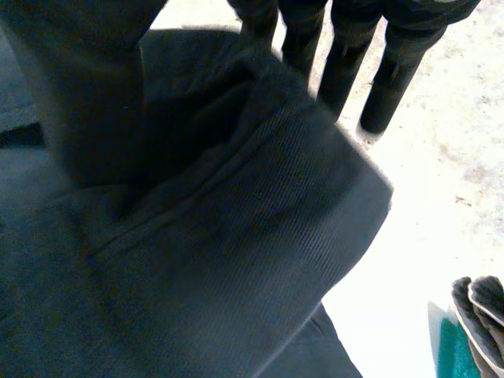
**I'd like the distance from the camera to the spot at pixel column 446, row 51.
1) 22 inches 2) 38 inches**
1

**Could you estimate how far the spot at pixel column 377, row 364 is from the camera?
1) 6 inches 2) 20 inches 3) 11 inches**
3

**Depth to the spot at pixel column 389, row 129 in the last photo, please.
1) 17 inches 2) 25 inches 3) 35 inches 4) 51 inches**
2

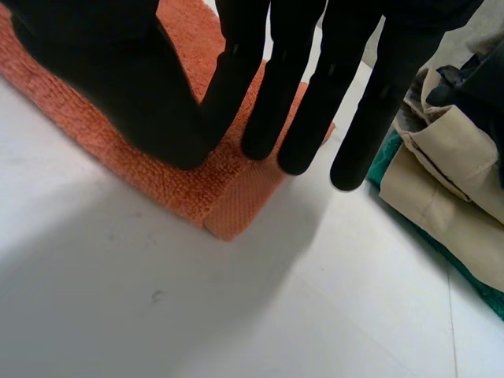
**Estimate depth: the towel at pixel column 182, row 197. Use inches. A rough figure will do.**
5 inches

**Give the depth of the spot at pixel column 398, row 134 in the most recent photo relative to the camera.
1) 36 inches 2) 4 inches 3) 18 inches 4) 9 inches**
4

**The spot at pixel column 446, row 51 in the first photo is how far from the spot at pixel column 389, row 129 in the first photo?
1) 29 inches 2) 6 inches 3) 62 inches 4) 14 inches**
2

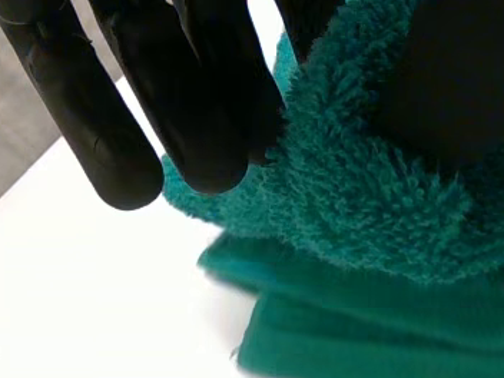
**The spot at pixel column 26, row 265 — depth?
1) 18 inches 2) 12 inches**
1

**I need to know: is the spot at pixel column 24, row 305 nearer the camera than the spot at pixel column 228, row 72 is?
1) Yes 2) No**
2

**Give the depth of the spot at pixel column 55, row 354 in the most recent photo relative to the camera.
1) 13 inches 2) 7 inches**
1

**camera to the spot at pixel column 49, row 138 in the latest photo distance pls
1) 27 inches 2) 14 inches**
1

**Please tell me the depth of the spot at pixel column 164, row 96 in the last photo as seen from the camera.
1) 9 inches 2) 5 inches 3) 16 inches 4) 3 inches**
2

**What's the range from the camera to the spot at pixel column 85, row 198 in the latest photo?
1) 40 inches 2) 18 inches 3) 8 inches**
2

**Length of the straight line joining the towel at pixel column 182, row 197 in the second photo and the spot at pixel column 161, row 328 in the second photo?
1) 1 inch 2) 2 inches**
2

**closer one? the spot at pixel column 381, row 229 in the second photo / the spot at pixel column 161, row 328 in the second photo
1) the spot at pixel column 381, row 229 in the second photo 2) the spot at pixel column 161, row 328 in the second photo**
2

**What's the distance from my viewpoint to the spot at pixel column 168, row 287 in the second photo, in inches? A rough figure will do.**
5 inches

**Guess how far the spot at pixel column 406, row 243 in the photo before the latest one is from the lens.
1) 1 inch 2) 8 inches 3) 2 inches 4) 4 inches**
2

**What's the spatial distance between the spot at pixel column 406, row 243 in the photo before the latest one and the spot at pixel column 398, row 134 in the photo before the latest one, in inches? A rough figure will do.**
3 inches

